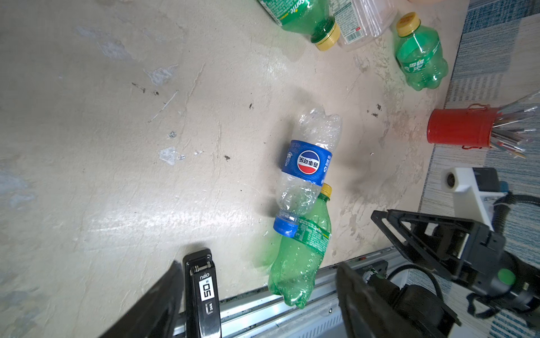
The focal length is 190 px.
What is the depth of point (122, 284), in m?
0.188
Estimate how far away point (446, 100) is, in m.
0.606
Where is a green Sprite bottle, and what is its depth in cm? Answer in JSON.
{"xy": [297, 263], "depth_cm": 24.6}
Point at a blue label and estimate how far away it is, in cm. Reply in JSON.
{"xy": [308, 159], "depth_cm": 22.5}
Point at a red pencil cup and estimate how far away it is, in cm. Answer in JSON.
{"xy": [460, 127], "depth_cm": 46.8}
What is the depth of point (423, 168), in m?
0.560
